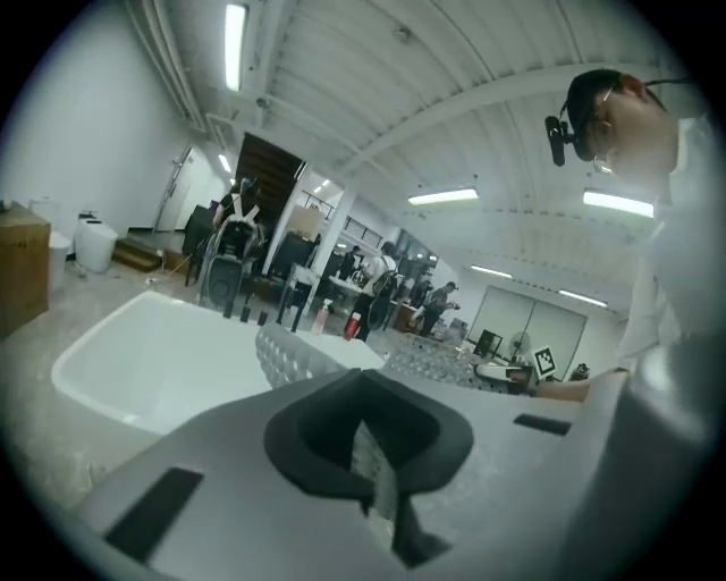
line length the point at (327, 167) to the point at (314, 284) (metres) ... 2.26
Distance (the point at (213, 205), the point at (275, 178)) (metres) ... 1.54
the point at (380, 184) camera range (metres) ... 3.10
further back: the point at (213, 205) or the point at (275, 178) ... point at (275, 178)
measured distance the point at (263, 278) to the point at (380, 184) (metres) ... 2.88
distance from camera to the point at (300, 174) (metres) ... 3.11
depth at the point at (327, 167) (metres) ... 2.86
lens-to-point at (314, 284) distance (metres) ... 2.83
